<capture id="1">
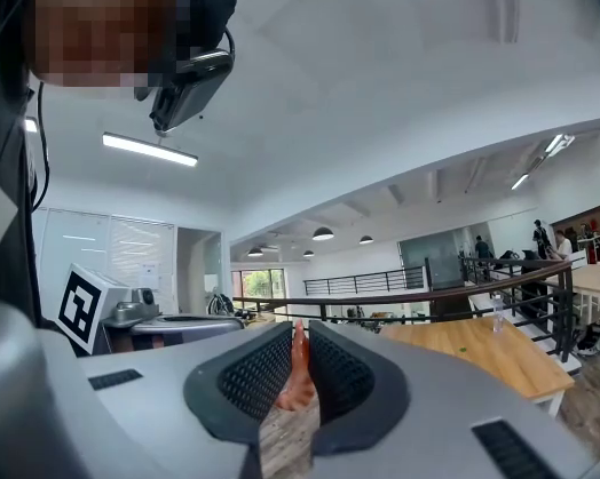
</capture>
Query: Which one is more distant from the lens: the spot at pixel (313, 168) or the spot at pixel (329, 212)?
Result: The spot at pixel (329, 212)
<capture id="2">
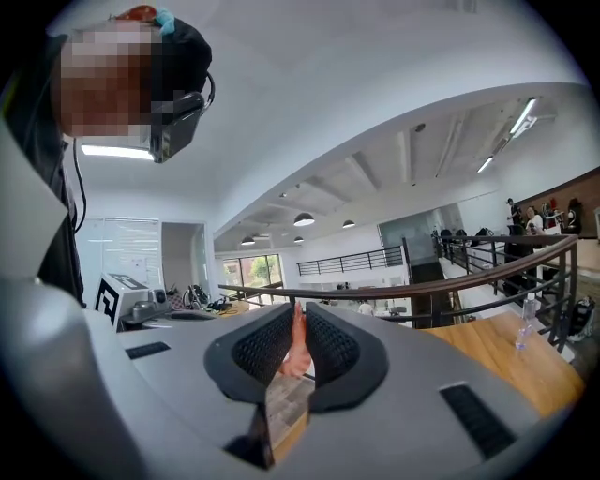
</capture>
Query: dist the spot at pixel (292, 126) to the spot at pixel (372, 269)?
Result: Approx. 5.42 metres
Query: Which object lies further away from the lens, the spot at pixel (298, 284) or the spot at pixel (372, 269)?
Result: The spot at pixel (298, 284)
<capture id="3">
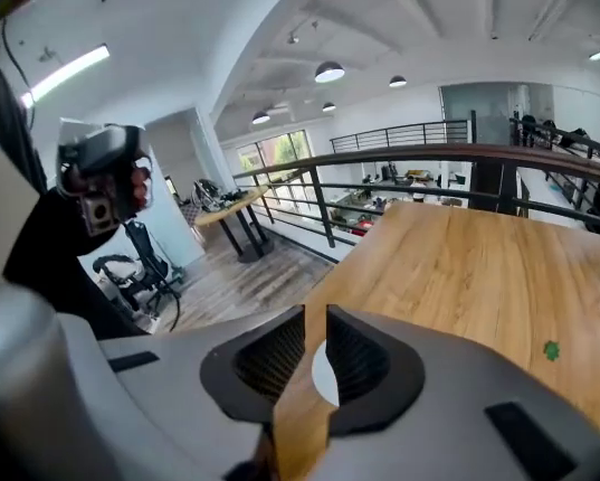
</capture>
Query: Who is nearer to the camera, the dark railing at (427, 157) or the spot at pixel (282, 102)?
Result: The dark railing at (427, 157)
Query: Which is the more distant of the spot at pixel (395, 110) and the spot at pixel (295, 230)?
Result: The spot at pixel (395, 110)
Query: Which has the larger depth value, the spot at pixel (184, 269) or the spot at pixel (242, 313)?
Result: The spot at pixel (184, 269)
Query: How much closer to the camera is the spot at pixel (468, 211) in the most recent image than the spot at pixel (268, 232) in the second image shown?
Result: 5.47 metres
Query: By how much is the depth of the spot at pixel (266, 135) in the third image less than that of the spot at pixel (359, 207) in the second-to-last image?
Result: 0.75 metres
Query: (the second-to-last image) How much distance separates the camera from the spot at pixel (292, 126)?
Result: Approx. 1.24 metres
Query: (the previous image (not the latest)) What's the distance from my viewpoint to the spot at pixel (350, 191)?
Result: Approx. 4.78 metres
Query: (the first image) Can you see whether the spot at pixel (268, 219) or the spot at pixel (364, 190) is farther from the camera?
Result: The spot at pixel (268, 219)
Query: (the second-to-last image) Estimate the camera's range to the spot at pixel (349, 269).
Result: Approx. 5.69 metres
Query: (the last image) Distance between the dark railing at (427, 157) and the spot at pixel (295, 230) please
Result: Approx. 1.68 metres
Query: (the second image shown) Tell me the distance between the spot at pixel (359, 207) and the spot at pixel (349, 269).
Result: Approx. 2.59 metres
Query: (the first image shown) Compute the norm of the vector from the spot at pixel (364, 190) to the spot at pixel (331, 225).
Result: Approx. 4.61 metres
